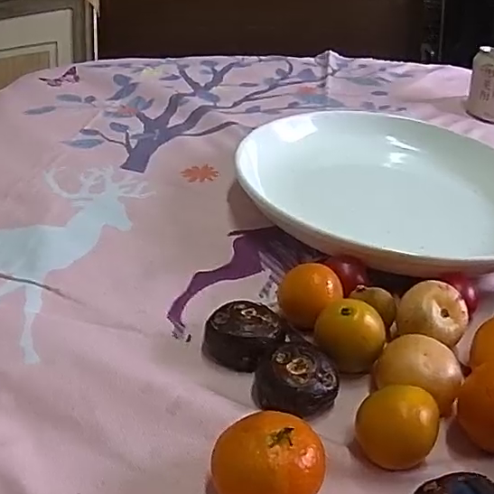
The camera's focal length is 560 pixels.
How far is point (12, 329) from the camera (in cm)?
30.5
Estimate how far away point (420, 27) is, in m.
1.196
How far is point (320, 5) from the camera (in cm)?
119.4
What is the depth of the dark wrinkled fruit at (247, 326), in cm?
29.5
